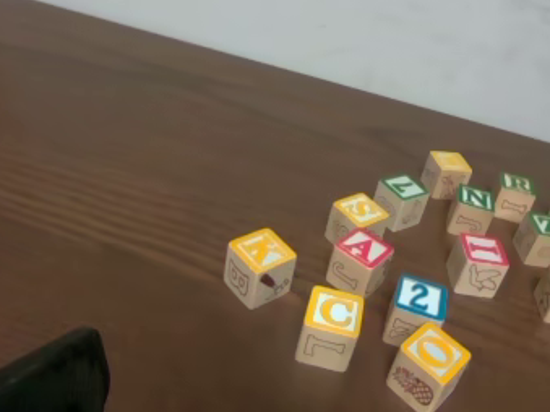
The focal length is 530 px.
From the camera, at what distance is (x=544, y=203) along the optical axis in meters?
0.46

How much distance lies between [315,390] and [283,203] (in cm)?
16.0

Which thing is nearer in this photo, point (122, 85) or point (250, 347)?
point (250, 347)

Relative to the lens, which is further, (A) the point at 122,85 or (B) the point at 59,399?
(A) the point at 122,85

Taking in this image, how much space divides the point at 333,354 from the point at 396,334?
45 mm

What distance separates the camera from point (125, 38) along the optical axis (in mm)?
617

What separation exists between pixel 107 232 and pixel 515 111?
453 mm

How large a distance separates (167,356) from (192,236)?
3.75 inches

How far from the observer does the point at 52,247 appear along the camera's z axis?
339 mm

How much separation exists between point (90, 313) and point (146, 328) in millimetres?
31

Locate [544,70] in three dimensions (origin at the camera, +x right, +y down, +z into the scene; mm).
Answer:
(295, -148, 534)

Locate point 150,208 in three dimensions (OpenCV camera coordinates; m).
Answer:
(-0.084, 0.001, 0.380)

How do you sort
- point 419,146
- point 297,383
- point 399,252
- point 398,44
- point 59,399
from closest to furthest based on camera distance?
point 59,399 < point 297,383 < point 399,252 < point 419,146 < point 398,44

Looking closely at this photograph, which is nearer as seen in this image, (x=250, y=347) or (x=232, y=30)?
(x=250, y=347)

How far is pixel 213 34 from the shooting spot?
626 millimetres

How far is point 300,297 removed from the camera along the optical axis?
0.33 meters

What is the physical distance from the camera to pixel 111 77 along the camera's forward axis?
0.54 metres

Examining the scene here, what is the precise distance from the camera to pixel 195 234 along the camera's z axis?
1.201 feet

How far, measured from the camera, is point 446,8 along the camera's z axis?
1.740 ft

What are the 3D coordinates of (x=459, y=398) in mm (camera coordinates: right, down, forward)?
(102, 106, 285)

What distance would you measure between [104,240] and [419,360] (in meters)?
0.20

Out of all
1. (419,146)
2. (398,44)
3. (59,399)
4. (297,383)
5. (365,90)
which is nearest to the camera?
(59,399)

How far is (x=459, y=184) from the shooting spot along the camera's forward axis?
1.338 feet
